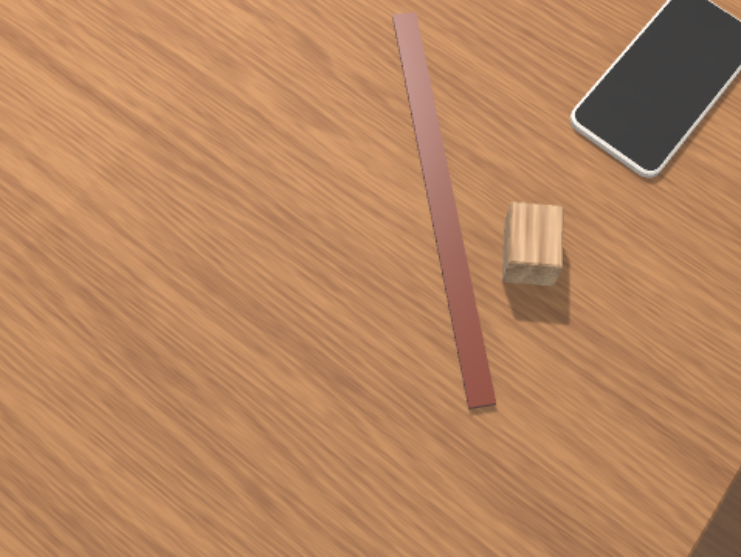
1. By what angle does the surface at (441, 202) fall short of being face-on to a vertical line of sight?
about 0 degrees
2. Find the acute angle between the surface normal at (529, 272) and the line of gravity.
about 89 degrees
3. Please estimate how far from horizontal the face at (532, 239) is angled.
about 0 degrees
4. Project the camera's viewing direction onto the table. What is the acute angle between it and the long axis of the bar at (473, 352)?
about 10 degrees
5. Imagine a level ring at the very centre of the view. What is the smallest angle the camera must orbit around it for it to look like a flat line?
about 70 degrees
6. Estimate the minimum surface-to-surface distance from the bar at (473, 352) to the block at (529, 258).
about 2 cm
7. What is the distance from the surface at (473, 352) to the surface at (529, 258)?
about 7 cm
